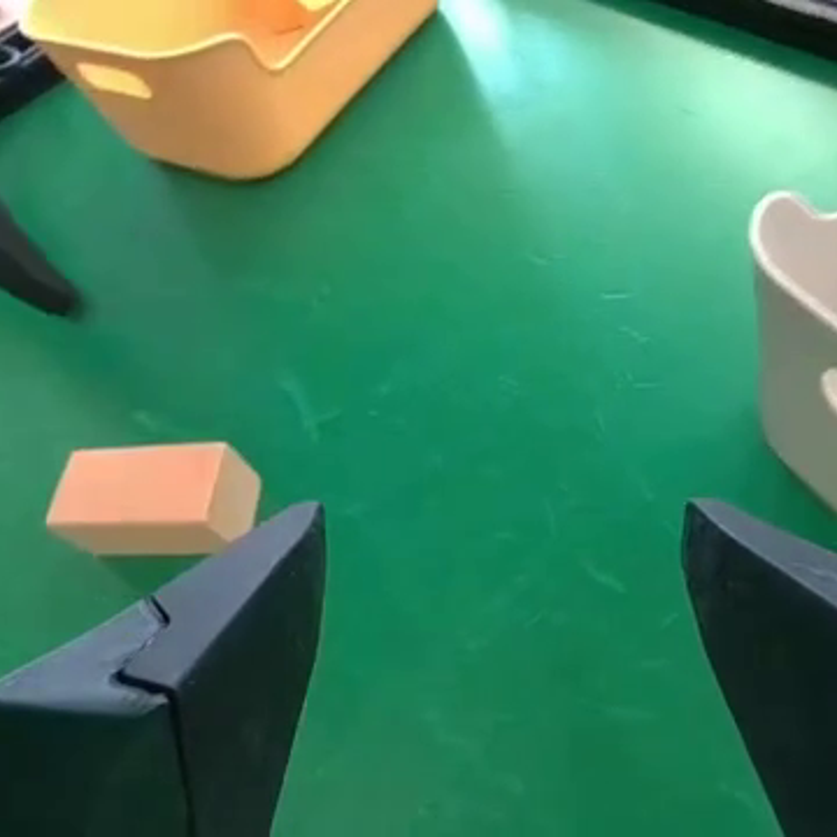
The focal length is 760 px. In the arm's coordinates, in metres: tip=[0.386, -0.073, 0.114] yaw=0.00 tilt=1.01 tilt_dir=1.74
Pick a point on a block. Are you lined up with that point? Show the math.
Block: pixel (163, 498)
Spot straight below the gripper: (605, 727)
Offset right in the picture ≈ -0.129 m
Offset up in the picture ≈ 0.069 m
Picture right, in the arm's axes = (cos(yaw), sin(yaw)) = (cos(0.00), sin(0.00)) = (1.000, 0.000)
Picture up, in the arm's axes = (-sin(yaw), cos(yaw)) = (0.000, 1.000)
Move = offset right · picture right + offset up · picture up = -0.129 · (1.000, 0.000) + 0.069 · (0.000, 1.000) = (-0.129, 0.069) m
Target = tip + move = (0.386, -0.073) + (-0.129, 0.069) = (0.257, -0.004) m
Distance to move = √((-0.129)² + 0.069²) = 0.146 m
Lined up (within 0.02 m)? 0.146 ≥ 0.02, so no
